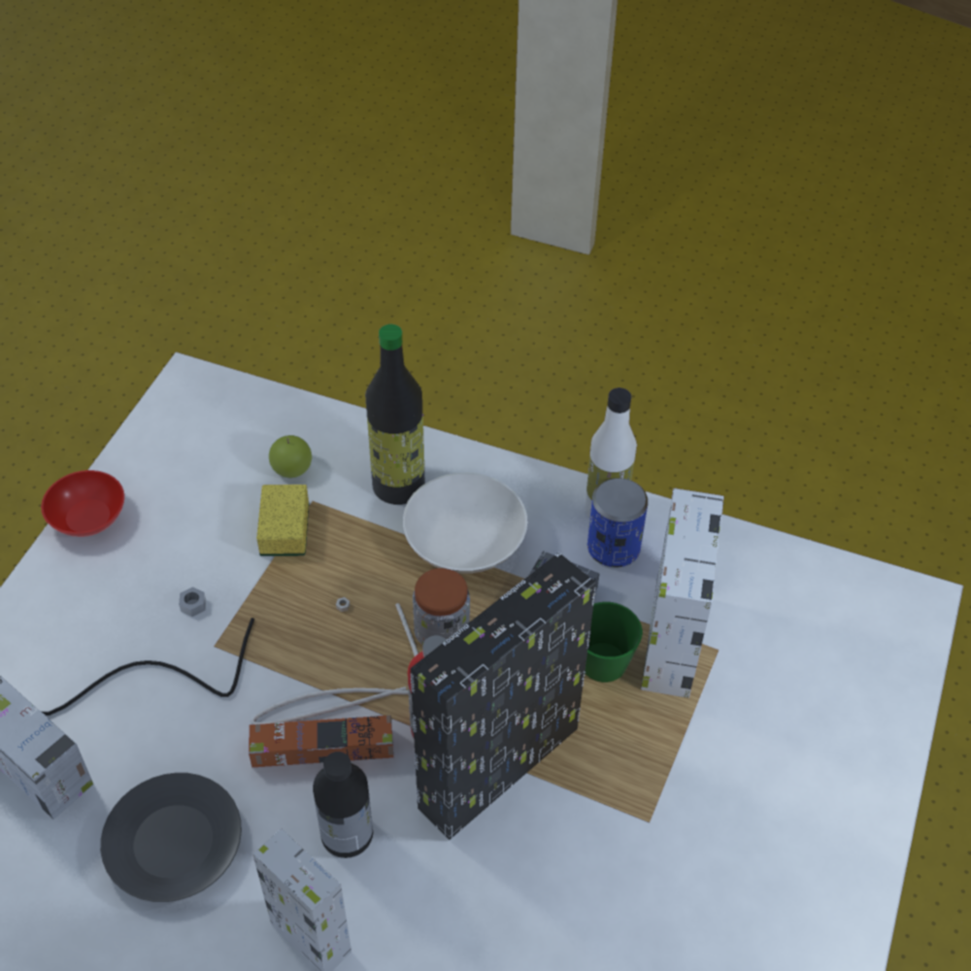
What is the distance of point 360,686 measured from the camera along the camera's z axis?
178.5 cm

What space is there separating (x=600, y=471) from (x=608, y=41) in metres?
1.282

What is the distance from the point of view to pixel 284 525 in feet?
6.226

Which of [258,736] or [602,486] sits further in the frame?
[602,486]

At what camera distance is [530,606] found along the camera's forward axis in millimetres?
1486

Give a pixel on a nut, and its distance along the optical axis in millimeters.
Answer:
(190, 596), 1864 millimeters

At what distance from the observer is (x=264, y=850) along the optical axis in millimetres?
1448

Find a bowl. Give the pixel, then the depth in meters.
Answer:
(83, 503), 1.967 meters

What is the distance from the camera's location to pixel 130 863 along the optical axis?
1.622 metres

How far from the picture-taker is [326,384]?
2.972 metres

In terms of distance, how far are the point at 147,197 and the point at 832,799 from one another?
2331mm

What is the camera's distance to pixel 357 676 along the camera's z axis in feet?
5.888

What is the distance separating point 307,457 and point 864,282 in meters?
1.710

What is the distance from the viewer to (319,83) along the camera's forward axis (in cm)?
366.7

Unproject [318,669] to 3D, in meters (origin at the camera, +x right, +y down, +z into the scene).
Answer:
(-0.215, 0.237, 1.800)

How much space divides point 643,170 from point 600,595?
1835 mm

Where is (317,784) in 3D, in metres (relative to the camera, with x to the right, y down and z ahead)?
(-0.187, 0.332, 1.556)

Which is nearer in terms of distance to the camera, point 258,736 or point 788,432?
point 258,736

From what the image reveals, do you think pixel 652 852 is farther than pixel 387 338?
No
